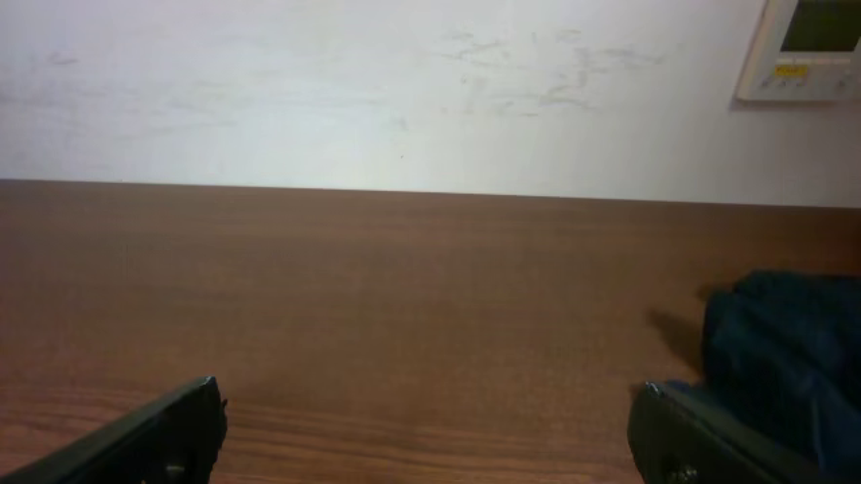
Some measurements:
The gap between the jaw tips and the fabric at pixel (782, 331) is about 32.2cm.
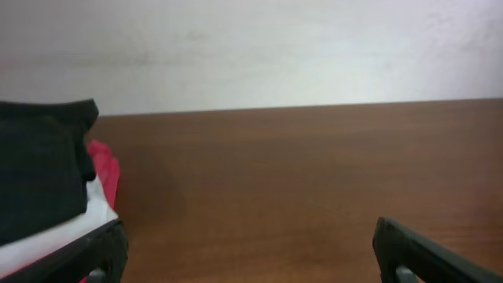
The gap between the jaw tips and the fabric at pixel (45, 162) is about 21.7cm.
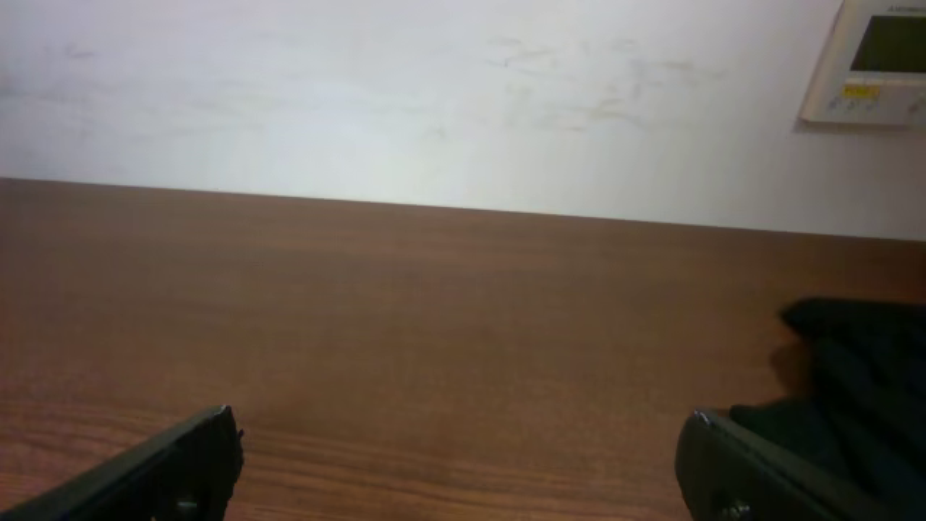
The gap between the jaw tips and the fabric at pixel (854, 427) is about 33.2cm.
